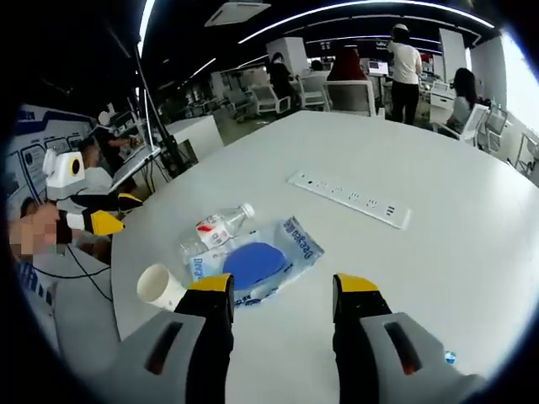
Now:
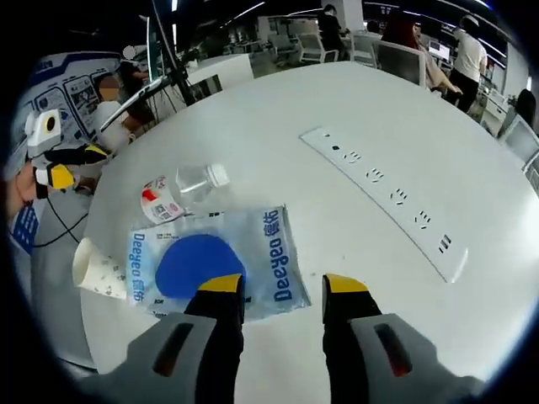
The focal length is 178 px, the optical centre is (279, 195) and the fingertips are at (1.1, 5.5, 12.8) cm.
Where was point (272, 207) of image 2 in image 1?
[286, 219]
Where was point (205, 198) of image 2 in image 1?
[242, 225]
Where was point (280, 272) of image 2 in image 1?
[303, 244]
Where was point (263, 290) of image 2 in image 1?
[297, 257]
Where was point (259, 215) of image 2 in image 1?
[280, 224]
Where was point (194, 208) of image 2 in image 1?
[238, 231]
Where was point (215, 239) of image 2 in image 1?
[260, 244]
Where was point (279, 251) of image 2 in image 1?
[298, 236]
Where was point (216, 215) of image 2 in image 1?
[254, 232]
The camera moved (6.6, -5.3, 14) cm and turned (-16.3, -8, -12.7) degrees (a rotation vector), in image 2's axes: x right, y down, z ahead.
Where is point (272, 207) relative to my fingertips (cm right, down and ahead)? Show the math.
In image 1: (286, 219)
Lens distortion: small
Without the rotation = (286, 219) rotated by (16.3, 8, 12.7) degrees = (311, 172)
Parallax in x = 311 - 272 = 39 px
Pixels from centre = 311 - 279 = 32 px
Depth = (focal length · move right - pixels from centre · move ahead) / parallax = (178 · 6.6 - 32 · 14) / 39 = (1174.8 - 448) / 39 = 726.8 / 39 = 18.6 cm
Right of the camera = (x - centre x) · depth / focal length = (272 - 279) · 18.6 / 178 = -0.7 cm
Down from the camera = (y - centre y) · depth / focal length = (207 - 195) · 18.6 / 178 = 1.3 cm
From the fingertips = (right, down, depth) - fingertips = (-0.7, 1.3, 18.6) - (1.1, 5.5, 12.8) = (-1.8, -4.2, 5.8) cm
Between the fingers? no
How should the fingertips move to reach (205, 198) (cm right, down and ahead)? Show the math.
In image 1: (242, 225)
Lens distortion: small
Without the rotation = (242, 225) rotated by (16.3, 8, 12.7) degrees = (267, 168)
Parallax in x = 267 - 205 = 62 px
Pixels from centre = 267 - 279 = -12 px
Depth = (focal length · move right - pixels from centre · move ahead) / parallax = (178 · 6.6 - (-12) · 14) / 62 = (1174.8 - (-168)) / 62 = 1342.8 / 62 = 21.7 cm
Right of the camera ≈ -9.7 cm
Down from the camera ≈ 0.3 cm
From the fingertips = (right, down, depth) - fingertips = (-9.7, 0.3, 21.7) - (1.1, 5.5, 12.8) = (-10.8, -5.2, 8.9) cm
Between the fingers? no
